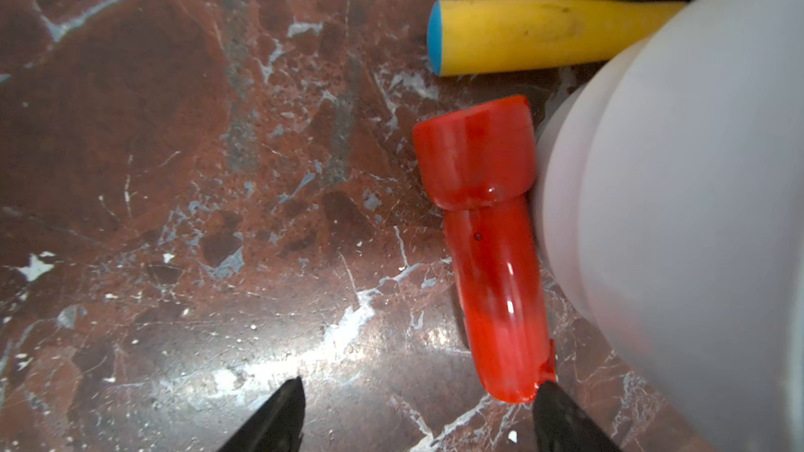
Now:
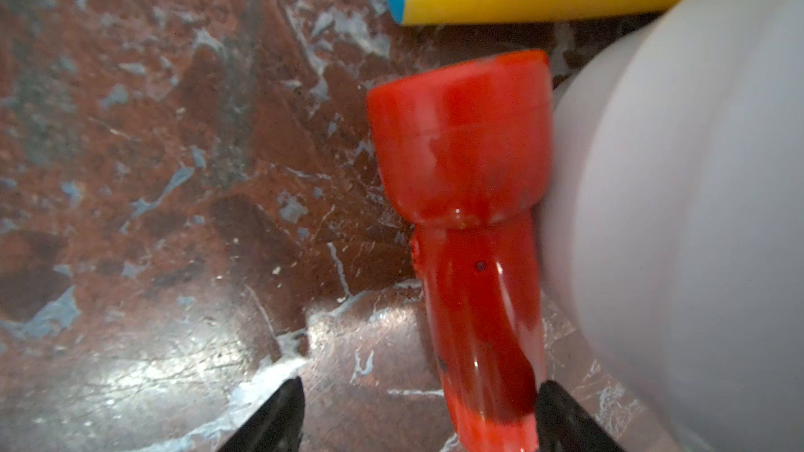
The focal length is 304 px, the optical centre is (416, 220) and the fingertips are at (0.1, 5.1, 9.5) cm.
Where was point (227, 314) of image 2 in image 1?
[327, 273]
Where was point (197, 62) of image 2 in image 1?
[321, 109]
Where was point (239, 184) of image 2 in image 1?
[340, 184]
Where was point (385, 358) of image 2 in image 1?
[432, 318]
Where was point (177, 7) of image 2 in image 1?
[313, 79]
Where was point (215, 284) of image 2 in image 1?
[320, 251]
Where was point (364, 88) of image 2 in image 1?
[420, 120]
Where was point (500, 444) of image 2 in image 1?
[507, 382]
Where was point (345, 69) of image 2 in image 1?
[409, 109]
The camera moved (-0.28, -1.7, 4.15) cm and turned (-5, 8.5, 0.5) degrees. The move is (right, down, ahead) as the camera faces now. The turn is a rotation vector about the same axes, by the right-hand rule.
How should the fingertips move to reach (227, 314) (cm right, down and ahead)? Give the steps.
In image 1: (327, 273)
Lens distortion: small
Without the rotation = (327, 273) rotated by (5, -8.5, -0.5) degrees = (277, 249)
Parallax in y = 249 − 314 = -65 px
Pixels from centre = 249 − 220 = 29 px
Depth = (focal length × move down − pixels from centre × move ahead) ÷ parallax = (304 × (-1.7) − 29 × 4.15) ÷ (-65) = (-516.8 − 120.35) ÷ (-65) = -637.15 ÷ (-65) = 9.8 cm
Right of the camera ≈ -6.1 cm
Down from the camera ≈ 2.8 cm
Offset = (right, down, depth) − fingertips = (-6.1, 2.8, 9.8) − (0.1, 5.1, 9.5) = (-6.2, -2.3, 0.3) cm
If I closed now, would that point be between the fingertips? no
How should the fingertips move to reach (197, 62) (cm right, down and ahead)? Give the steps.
In image 1: (321, 109)
Lens distortion: small
Without the rotation = (321, 109) rotated by (5, -8.5, -0.5) degrees = (263, 71)
Parallax in x = 263 − 197 = 66 px
Pixels from centre = 263 − 416 = -153 px
Depth = (focal length × move right − pixels from centre × move ahead) ÷ parallax = (304 × (-0.28) − (-153) × 4.15) ÷ 66 = (-85.12 − (-634.95)) ÷ 66 = 549.83 ÷ 66 = 8.3 cm
Right of the camera ≈ -6.0 cm
Down from the camera ≈ -4.0 cm
Offset = (right, down, depth) − fingertips = (-6.0, -4.0, 8.3) − (0.1, 5.1, 9.5) = (-6.1, -9.1, -1.2) cm
If I closed now, would that point be between the fingertips? no
